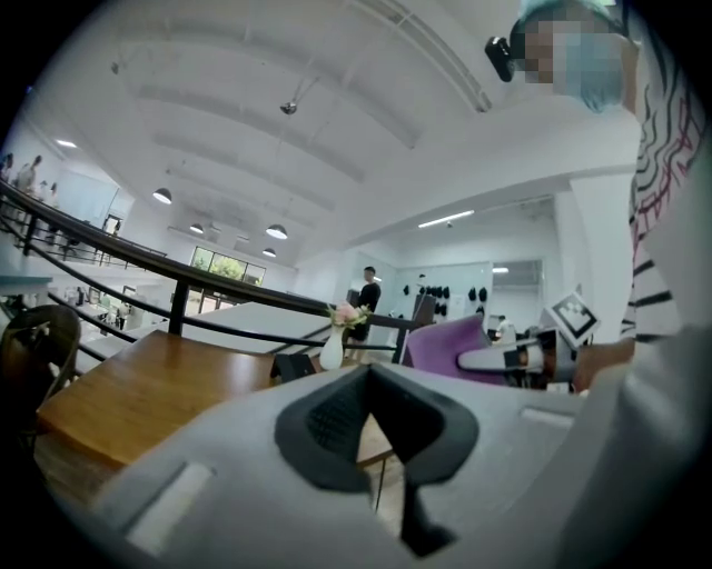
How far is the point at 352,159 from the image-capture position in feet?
10.192

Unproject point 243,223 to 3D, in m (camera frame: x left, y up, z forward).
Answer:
(4.172, 2.097, 5.014)

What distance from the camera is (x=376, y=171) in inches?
123.66

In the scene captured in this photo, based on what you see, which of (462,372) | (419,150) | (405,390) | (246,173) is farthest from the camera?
(246,173)

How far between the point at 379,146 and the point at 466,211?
226.3 centimetres

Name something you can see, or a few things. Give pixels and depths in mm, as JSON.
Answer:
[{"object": "telephone", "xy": [294, 365], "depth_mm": 582}, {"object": "cloth", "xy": [450, 343], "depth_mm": 205}]

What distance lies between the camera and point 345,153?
2.985 meters

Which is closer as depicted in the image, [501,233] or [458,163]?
[458,163]

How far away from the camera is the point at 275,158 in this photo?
305.7cm

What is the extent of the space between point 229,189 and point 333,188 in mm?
3162

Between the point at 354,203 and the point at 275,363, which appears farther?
the point at 354,203

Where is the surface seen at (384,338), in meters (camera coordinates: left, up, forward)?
(-0.515, -1.263, 3.719)

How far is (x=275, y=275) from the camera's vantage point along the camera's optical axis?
5846mm

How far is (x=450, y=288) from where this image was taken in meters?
3.804

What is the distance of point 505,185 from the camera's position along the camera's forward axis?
1.120m

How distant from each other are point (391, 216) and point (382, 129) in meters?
1.700

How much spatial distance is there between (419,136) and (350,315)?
328.4cm

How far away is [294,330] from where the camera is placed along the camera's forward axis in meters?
2.366
